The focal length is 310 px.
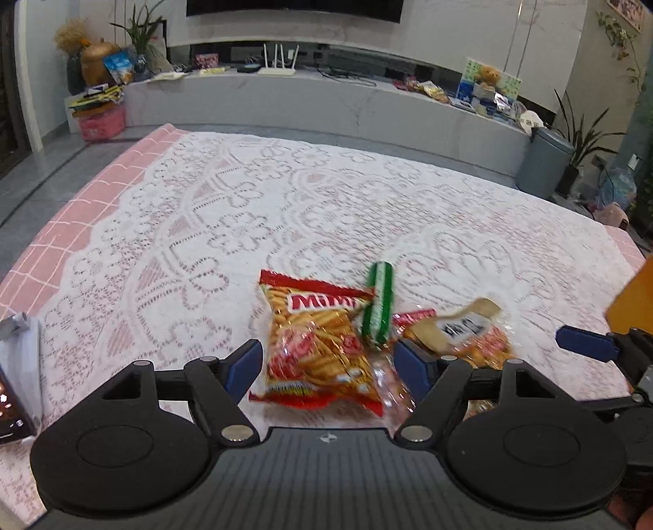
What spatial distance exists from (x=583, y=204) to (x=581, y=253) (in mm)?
1831

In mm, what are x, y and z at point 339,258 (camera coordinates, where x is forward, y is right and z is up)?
(282, 10, 14)

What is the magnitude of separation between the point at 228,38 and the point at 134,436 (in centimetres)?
196.3

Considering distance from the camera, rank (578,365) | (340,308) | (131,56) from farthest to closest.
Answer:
(131,56)
(578,365)
(340,308)

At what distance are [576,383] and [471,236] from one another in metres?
0.21

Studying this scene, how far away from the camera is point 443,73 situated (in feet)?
4.61

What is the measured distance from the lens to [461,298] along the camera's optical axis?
0.870 feet

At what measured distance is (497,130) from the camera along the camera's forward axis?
1.33 meters

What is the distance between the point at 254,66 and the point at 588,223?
5.454 ft

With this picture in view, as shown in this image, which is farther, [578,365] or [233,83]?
[233,83]

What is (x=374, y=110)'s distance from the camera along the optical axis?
4.527ft

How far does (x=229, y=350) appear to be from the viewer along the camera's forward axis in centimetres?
20.5

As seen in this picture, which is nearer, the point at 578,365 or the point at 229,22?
the point at 578,365

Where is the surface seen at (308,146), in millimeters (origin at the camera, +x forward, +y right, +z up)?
(446, -31, 199)

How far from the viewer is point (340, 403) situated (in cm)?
18.9

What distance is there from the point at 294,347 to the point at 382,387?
0.07 meters

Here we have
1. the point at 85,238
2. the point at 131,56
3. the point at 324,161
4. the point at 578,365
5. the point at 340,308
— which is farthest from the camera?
the point at 131,56

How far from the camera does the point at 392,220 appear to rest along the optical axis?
0.34 metres

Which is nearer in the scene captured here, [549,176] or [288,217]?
[288,217]

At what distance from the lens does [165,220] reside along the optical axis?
0.29 m

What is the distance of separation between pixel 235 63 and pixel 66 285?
1.77m

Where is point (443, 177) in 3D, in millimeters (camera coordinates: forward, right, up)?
(435, 179, 151)

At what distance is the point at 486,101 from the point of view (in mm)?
1320
